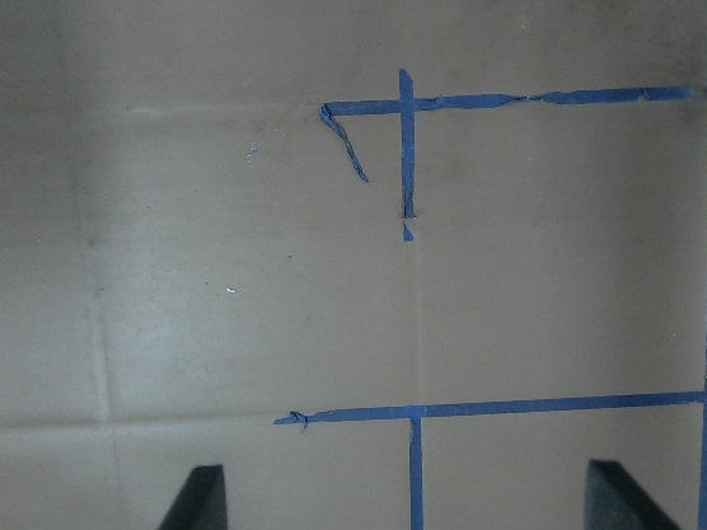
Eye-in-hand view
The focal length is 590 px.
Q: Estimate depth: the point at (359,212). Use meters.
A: 0.454 meters.
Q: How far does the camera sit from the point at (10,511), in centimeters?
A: 48.6 centimeters.
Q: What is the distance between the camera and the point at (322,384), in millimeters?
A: 473 millimeters from the camera.
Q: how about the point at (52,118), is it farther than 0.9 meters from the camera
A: No
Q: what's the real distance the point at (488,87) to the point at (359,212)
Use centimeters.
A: I'd say 13.5 centimeters.
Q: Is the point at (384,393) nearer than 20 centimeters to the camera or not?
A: No
